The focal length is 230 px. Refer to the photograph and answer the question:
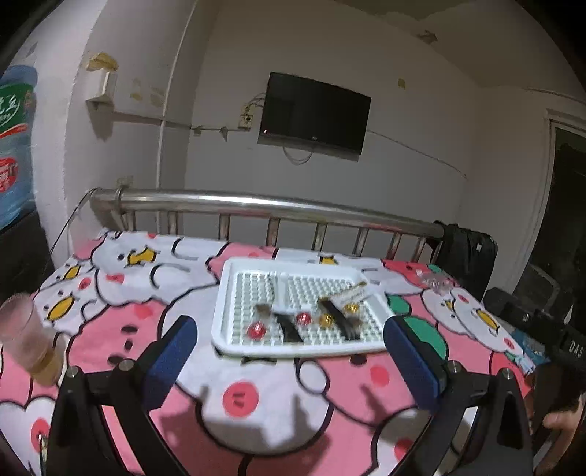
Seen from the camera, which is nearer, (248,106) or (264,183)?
(248,106)

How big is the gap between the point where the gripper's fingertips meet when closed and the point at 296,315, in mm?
249

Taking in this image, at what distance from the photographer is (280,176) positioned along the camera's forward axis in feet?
5.102

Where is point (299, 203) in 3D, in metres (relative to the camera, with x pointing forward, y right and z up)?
(0.591, 0.025, 0.130)

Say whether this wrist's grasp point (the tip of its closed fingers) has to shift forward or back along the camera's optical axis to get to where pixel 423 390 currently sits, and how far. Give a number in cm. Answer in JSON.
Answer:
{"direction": "back", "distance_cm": 6.9}

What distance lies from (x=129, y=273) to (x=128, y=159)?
1.671ft

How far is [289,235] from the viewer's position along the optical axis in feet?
5.672

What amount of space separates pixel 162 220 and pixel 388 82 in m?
1.906

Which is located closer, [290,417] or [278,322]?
[290,417]

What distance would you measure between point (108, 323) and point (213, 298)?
0.202 m

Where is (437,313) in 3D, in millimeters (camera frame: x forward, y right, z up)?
(459, 367, -152)

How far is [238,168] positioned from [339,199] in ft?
2.610

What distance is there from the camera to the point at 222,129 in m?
1.331

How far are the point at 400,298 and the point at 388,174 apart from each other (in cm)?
148.1

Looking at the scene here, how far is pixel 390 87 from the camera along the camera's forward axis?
4.323ft

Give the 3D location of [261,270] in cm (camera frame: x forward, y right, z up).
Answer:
(48.9, -6.1, -3.9)

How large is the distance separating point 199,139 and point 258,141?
1.387 feet

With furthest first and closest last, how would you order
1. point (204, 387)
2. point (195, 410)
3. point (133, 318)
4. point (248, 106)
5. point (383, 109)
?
point (383, 109) > point (248, 106) > point (133, 318) > point (204, 387) > point (195, 410)

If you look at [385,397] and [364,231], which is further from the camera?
[364,231]

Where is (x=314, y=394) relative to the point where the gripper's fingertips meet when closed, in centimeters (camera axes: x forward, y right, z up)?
(12.5, 3.3, -15.3)

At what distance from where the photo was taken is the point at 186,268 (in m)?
0.453

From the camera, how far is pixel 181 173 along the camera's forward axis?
132.6cm

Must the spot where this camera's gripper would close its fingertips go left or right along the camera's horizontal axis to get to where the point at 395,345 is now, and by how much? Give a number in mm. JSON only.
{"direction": "right", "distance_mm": 50}

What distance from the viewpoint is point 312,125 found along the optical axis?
1.342 m

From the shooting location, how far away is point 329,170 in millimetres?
1583

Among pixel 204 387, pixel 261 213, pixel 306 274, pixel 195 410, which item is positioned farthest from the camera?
pixel 261 213

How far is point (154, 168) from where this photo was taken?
0.874 m
